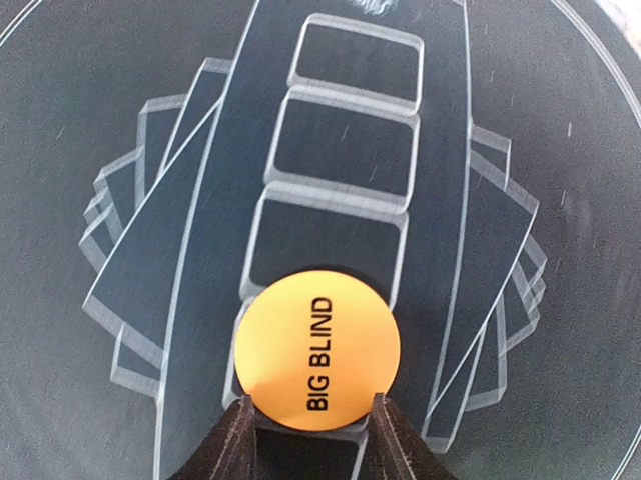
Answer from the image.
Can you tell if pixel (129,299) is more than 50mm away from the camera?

Yep

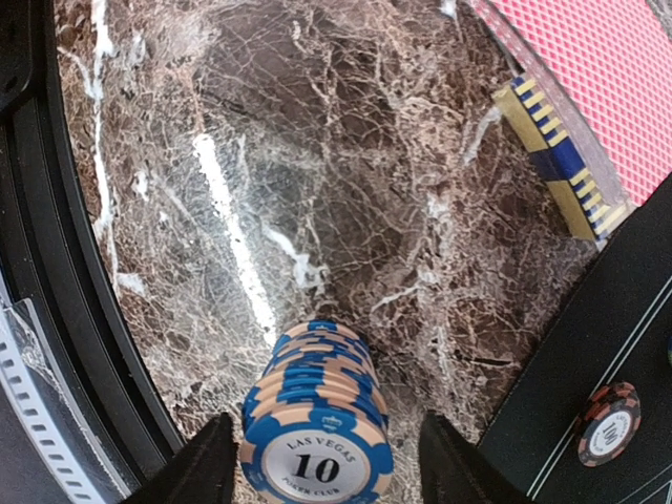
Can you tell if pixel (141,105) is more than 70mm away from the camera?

Yep

